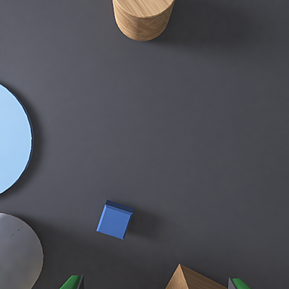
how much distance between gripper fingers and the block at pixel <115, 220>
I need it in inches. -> 2.2 in
